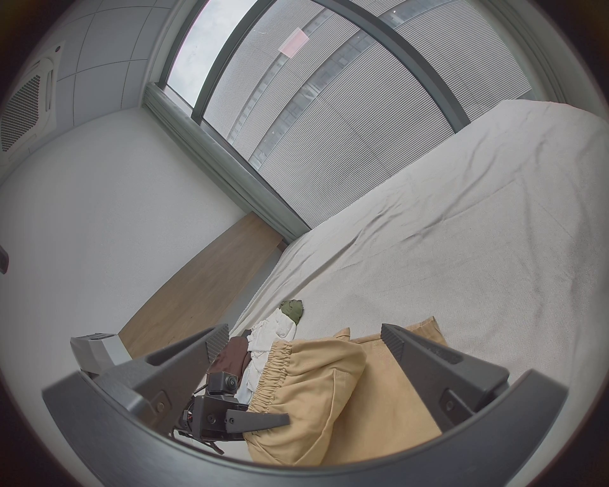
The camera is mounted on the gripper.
Given the surface at column 233, row 204 and the surface at column 358, row 159, return the one closer to the camera.
A. the surface at column 358, row 159
B. the surface at column 233, row 204
A
What's the camera depth reading for the surface at column 247, row 156?
A. 0.91 meters
B. 1.31 meters
C. 1.88 meters
D. 2.71 meters
B
The surface at column 271, row 201 is how far from the camera?
A. 2.82 meters
B. 1.32 meters
B
Please tell me the depth of the surface at column 194, row 178 as seen from the camera.
A. 1.26 meters
B. 2.19 meters
C. 3.81 meters
D. 6.64 meters
A
How far off is the surface at column 267, row 185 from whoever took this picture?
A. 0.33 meters
B. 1.40 meters
C. 0.53 meters
D. 0.86 meters
B
In this picture, how far from the camera is the surface at column 306, row 238?
A. 0.86 meters
B. 1.23 meters
B
